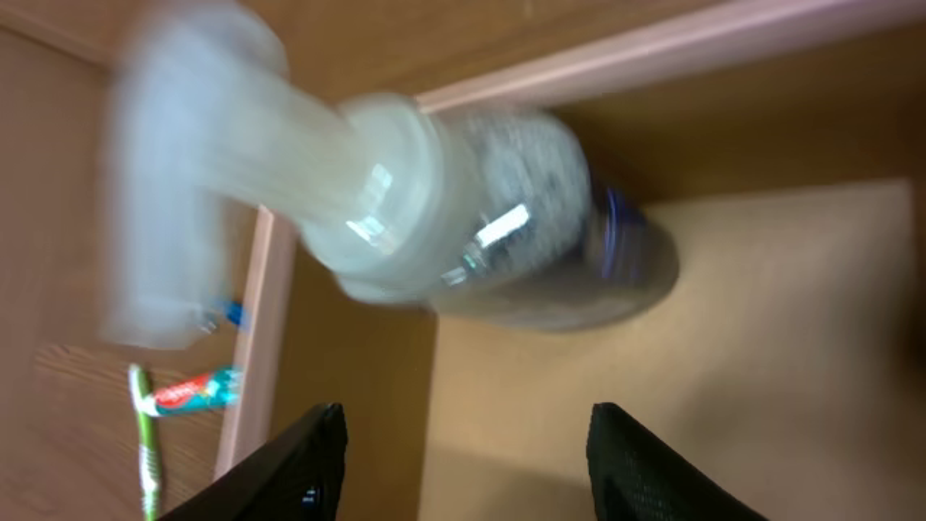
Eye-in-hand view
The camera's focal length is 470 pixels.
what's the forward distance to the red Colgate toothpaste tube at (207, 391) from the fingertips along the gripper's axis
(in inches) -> 7.4 in more.
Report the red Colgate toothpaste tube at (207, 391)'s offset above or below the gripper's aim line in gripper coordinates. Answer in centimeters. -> It's 15.1 cm down.
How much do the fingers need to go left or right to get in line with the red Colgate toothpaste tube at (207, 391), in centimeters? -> Around 17.9 cm to the left.
